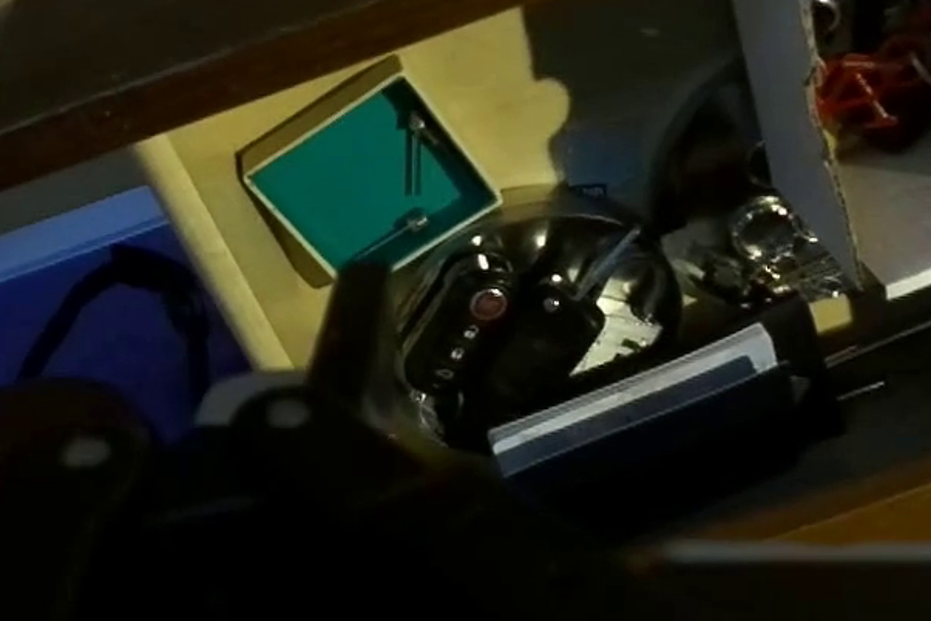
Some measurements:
How wide should I open the fingers to get around the teal-lined box at <334, 181>? Give it in centimetres. A rough figure will do. Return JSON.
Answer:
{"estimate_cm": 8}
